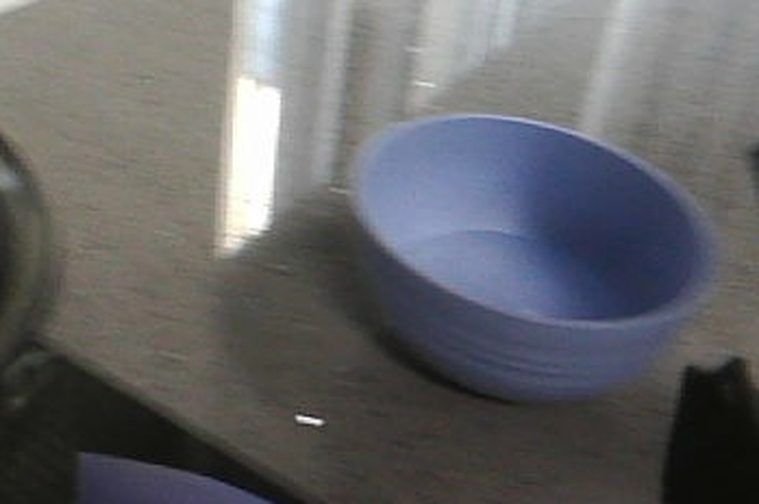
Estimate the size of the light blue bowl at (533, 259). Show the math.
Real span ~ 13.5 cm
Opposite edges: (361, 237), (707, 286)
Span in the image = sqrt((707 - 361)**2 + (286 - 237)**2) = 349 px
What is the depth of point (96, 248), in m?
0.480
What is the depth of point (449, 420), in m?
0.420
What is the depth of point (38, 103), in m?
0.570
